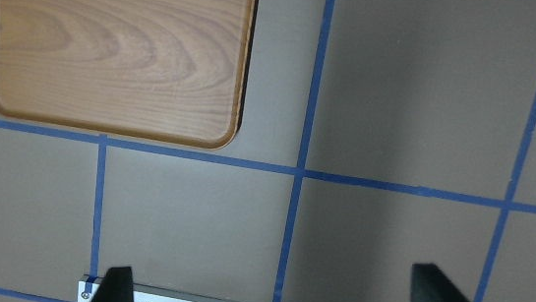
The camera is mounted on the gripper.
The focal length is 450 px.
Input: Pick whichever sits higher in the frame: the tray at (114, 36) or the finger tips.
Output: the tray at (114, 36)
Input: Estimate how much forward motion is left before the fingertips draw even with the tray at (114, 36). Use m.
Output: 0.374 metres
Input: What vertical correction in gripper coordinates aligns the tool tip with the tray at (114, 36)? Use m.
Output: 0.106 metres up
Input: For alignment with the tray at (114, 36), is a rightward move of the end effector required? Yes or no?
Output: no
